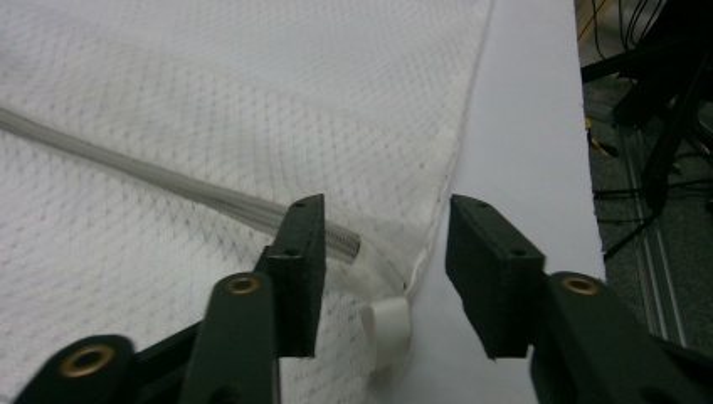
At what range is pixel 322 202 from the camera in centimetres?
9.7

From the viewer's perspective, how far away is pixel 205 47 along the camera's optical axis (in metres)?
0.214

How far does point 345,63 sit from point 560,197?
0.143 meters

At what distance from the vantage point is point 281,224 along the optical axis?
8.4cm

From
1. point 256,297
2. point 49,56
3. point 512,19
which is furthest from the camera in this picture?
point 512,19

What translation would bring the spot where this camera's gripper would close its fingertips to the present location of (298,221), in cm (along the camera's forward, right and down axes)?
(-2.7, -2.2, -0.2)

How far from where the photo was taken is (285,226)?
83 millimetres

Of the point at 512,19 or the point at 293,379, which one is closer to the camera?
the point at 293,379

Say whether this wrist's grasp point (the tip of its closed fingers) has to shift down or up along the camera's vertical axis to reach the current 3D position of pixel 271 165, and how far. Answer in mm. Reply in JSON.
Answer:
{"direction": "up", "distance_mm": 24}

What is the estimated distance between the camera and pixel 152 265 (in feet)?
0.475

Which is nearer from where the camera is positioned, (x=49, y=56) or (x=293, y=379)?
(x=293, y=379)

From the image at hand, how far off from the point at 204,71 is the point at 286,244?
0.523 ft

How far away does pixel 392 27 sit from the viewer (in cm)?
24.9

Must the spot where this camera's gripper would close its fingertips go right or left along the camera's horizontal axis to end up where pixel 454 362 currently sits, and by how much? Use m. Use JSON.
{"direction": "right", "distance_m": 0.028}

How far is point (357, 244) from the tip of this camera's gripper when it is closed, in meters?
0.041

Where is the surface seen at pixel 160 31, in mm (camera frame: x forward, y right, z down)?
(218, -117, -102)

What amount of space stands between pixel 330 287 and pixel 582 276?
0.290 feet

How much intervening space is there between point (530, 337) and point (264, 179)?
0.128m

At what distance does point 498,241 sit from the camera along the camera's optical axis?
3.01 inches

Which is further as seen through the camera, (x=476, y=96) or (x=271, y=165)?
(x=476, y=96)

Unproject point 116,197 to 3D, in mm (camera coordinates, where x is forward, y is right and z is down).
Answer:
(159, -105, -2)

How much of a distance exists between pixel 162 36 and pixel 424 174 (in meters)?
0.174

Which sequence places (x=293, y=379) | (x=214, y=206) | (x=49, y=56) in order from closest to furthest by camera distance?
(x=293, y=379) < (x=214, y=206) < (x=49, y=56)

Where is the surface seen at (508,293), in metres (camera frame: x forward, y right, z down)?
(0.072, 0.030, 0.018)

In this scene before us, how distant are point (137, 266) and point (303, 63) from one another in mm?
143

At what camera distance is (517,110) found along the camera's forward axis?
0.220 meters

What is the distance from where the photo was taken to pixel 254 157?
0.175 metres
